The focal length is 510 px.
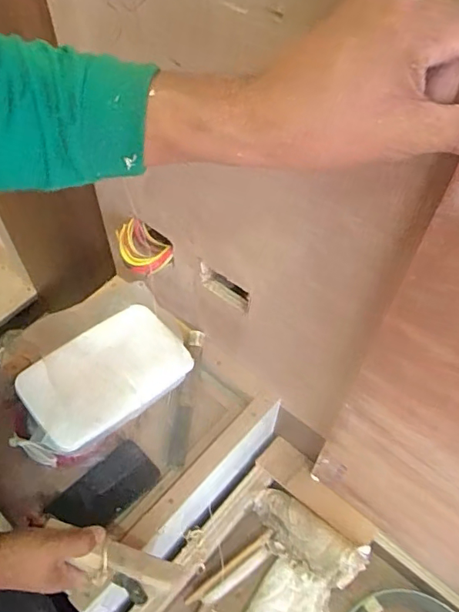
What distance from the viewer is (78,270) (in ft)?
3.818

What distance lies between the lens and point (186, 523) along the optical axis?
756 mm

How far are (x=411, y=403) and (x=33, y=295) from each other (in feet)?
3.717

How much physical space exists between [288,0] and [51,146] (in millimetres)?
188

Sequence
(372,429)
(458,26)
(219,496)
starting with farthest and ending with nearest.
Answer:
(219,496)
(372,429)
(458,26)

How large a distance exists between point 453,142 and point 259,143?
104mm

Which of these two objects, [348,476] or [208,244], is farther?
[348,476]

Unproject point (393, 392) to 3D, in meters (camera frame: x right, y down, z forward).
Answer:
(0.162, 0.087, 0.524)

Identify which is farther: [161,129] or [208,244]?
[208,244]

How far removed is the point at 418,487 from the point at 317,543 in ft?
0.649

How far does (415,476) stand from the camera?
597mm

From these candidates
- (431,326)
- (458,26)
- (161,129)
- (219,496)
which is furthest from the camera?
(219,496)

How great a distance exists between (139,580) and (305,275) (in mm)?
387

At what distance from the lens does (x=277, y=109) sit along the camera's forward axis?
289 millimetres

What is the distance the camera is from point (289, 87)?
285mm

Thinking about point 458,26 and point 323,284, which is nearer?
point 458,26

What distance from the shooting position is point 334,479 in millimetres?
766

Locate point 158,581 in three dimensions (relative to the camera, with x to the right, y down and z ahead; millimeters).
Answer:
(-81, 315, 558)

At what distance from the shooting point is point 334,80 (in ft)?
0.908

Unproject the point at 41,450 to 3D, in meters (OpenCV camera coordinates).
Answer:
(-0.237, 0.183, 0.613)

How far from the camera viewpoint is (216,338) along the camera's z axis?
2.504 ft

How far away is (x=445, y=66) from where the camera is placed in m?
0.296

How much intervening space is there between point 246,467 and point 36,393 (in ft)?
1.186
